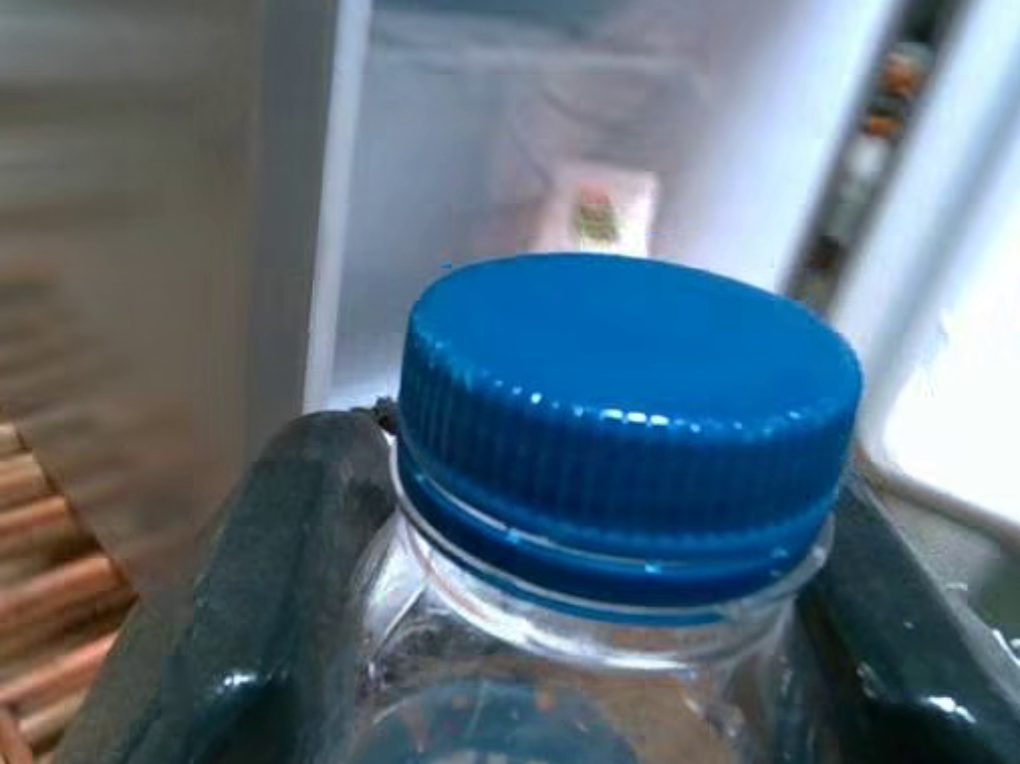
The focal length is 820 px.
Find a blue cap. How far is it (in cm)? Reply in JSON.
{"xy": [623, 426], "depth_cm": 5.5}
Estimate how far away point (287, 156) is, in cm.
21.3
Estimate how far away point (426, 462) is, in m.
0.06
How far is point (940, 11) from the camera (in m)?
0.41
